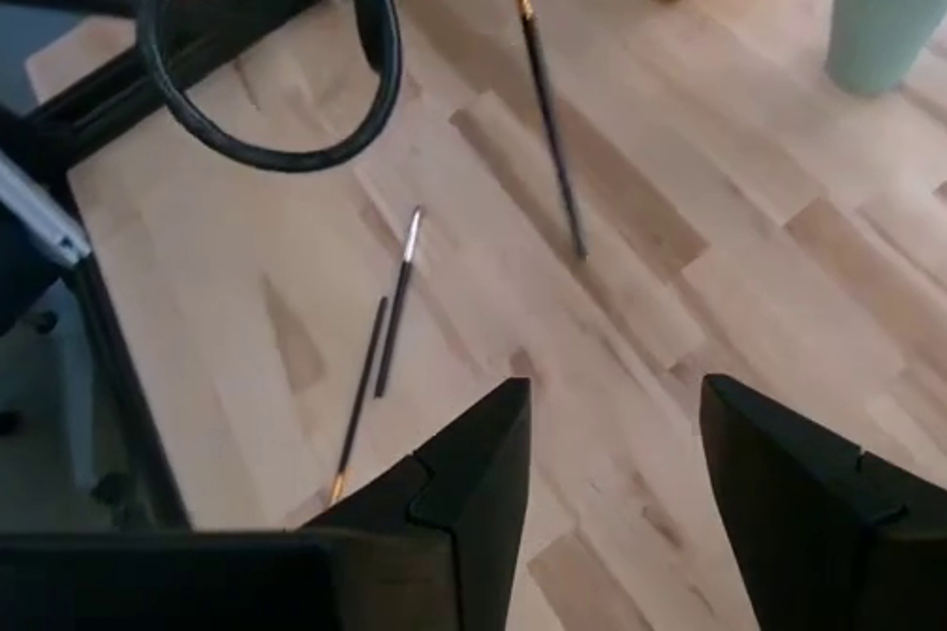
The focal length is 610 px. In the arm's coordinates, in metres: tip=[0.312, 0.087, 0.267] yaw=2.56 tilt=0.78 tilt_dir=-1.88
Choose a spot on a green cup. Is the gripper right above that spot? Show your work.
Green cup: at (887, 10)
Where the gripper would land: (707, 496)
Offset right in the picture: about 0.132 m
Offset up in the picture: about 0.269 m
Picture right, in the arm's axes = (cos(yaw), sin(yaw)) = (cos(2.56), sin(2.56)) = (-0.836, 0.549)
Picture up, in the arm's axes = (-sin(yaw), cos(yaw)) = (-0.549, -0.836)
Move = offset right * picture right + offset up * picture up = 0.132 * (-0.836, 0.549) + 0.269 * (-0.549, -0.836) = (-0.258, -0.152) m
Goal = tip + move = (0.312, 0.087) + (-0.258, -0.152) = (0.054, -0.065) m
Distance to move = sqrt((-0.258)^2 + (-0.152)^2) = 0.299 m
Lined up (within 0.02 m)? 0.299 >= 0.02, so no
